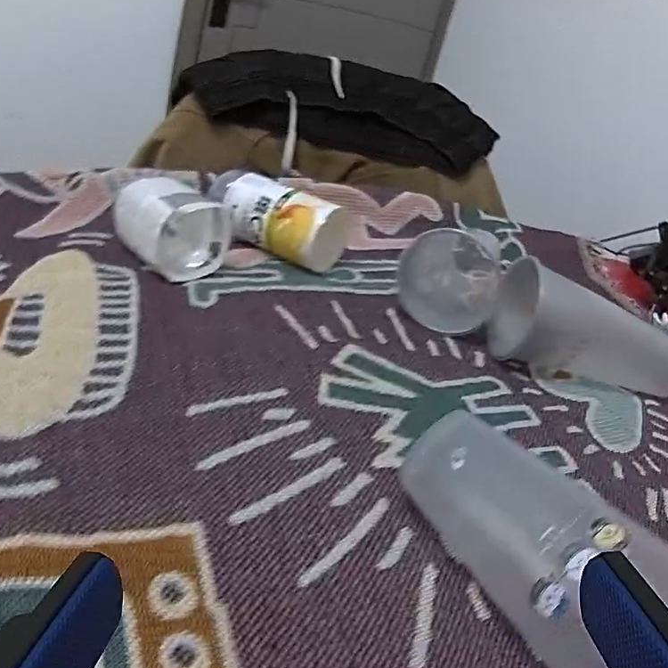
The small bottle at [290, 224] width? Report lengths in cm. 5.9 cm
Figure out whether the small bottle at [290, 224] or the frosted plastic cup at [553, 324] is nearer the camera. the frosted plastic cup
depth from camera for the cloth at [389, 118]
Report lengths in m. 0.757 m
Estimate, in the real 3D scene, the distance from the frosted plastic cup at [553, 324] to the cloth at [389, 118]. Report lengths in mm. 522 mm
